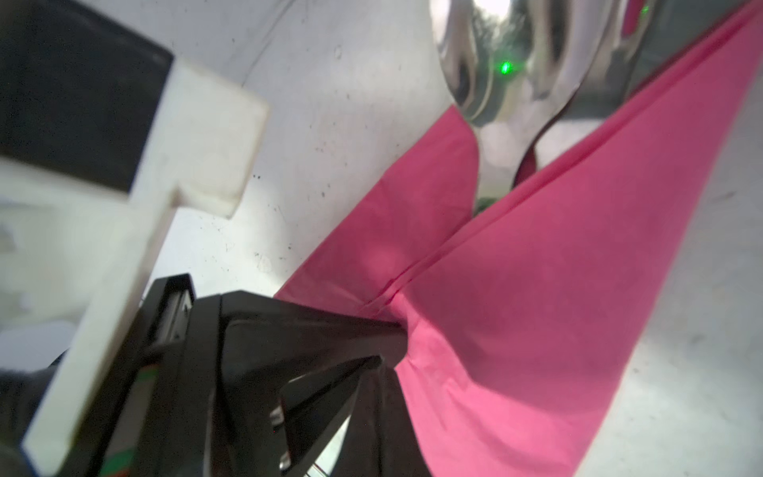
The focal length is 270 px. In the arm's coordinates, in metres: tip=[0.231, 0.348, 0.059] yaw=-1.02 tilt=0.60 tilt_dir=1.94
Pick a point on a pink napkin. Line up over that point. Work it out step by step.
Pink napkin: pixel (523, 292)
Going straight down, the gripper lands at: (417, 325)
Offset right in the picture ≈ 0.038 m
Offset up in the picture ≈ 0.029 m
Picture right, in the arm's axes = (cos(yaw), sin(yaw)) = (cos(-1.02), sin(-1.02)) = (0.523, -0.852)
Picture up, in the arm's axes = (-sin(yaw), cos(yaw)) = (0.852, 0.523)
Move = offset right × picture right + offset up × picture up = 0.038 × (0.523, -0.852) + 0.029 × (0.852, 0.523) = (0.045, -0.017) m
Goal = tip + move = (0.231, 0.348) + (0.045, -0.017) = (0.276, 0.331) m
Length of the move = √(0.045² + (-0.017)²) = 0.048 m
Lined up to begin with (within 0.02 m)? 0.048 ≥ 0.02, so no
